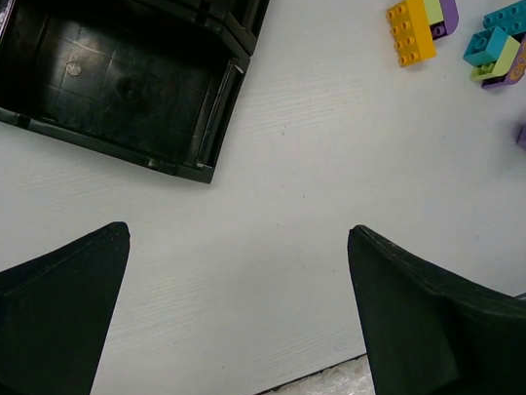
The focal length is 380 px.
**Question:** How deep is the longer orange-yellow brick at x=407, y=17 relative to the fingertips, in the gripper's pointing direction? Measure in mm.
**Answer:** About 291 millimeters.

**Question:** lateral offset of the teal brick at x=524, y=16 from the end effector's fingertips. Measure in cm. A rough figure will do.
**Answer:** 29 centimeters right.

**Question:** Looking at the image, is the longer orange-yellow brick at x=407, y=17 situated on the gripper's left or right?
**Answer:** Right.

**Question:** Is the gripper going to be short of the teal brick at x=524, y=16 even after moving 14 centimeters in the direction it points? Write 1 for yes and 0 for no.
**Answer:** 1

